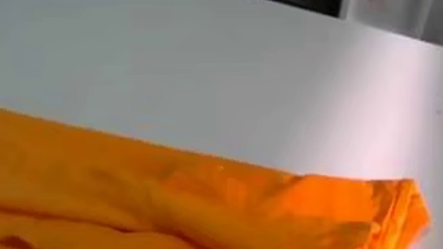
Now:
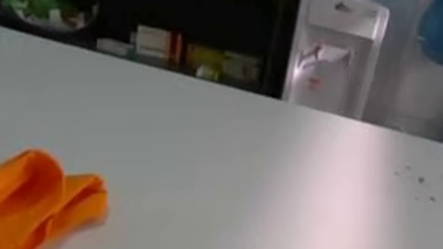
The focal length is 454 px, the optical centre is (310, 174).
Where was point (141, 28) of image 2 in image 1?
out of view
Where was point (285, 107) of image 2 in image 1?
[335, 26]
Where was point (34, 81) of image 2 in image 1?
[97, 4]
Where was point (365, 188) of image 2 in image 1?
[413, 112]
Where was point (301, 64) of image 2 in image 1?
out of view
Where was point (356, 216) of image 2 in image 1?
[400, 142]
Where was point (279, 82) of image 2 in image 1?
out of view
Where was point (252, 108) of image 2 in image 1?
[304, 27]
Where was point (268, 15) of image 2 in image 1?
out of view
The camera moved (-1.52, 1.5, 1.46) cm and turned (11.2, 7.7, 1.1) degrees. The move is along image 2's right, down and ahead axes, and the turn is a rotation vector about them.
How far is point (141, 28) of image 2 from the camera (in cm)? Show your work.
Same point in image 1: out of view, so can't triangulate
Depth by eye ≈ 183.3 cm
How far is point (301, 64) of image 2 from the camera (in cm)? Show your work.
Same point in image 1: out of view, so can't triangulate
Depth by eye ≈ 157.1 cm
